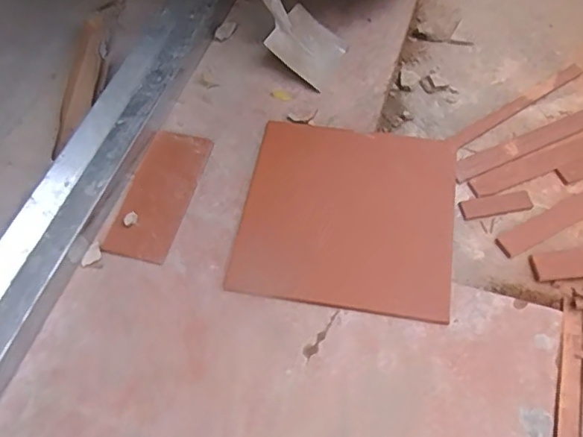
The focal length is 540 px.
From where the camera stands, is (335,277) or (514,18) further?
(514,18)

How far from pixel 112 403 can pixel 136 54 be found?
3.132 ft

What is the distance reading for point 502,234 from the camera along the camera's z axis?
4.448ft

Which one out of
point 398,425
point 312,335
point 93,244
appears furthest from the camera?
point 93,244

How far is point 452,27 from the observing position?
179.9 cm

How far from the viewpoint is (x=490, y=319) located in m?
1.18

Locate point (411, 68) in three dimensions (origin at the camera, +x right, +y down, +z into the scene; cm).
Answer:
(36.6, -45.5, 165.7)

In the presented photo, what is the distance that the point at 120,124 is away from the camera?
1.42 meters

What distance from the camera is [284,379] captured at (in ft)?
3.70

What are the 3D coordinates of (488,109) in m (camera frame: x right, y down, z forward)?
(0.573, -0.315, 1.585)

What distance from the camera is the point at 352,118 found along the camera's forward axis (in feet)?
4.94

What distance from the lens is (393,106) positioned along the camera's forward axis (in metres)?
1.56

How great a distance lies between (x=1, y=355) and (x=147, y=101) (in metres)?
0.72

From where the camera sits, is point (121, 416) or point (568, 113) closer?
point (121, 416)

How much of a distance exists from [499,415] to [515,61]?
113.4cm

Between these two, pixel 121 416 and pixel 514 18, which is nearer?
pixel 121 416

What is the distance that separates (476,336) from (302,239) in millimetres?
441

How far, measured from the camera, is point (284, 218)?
1.33 metres

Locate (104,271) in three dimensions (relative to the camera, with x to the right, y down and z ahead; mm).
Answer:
(-439, 125, 1276)

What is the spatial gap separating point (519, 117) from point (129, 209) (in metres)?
1.11

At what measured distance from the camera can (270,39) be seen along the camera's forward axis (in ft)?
5.17

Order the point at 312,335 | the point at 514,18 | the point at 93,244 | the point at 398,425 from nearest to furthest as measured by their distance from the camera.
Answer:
the point at 398,425 → the point at 312,335 → the point at 93,244 → the point at 514,18

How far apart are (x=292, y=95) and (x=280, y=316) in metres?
0.67
